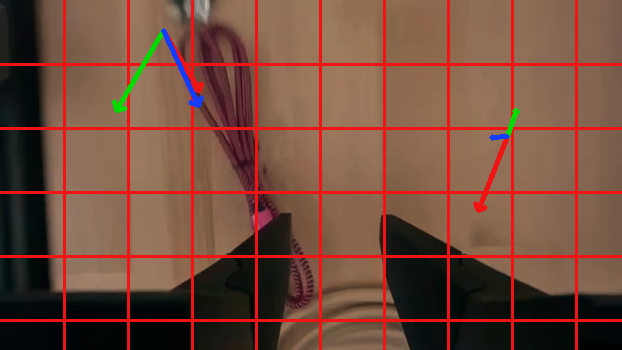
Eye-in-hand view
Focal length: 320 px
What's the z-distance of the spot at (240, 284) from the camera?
6.1 cm
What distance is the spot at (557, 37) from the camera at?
17.0 cm
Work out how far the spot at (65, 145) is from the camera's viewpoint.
17.7 cm
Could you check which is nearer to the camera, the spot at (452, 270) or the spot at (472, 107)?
the spot at (452, 270)
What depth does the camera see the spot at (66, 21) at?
17.6 cm
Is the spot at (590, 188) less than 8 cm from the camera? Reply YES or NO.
NO
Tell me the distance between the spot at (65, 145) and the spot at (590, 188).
29.3 cm
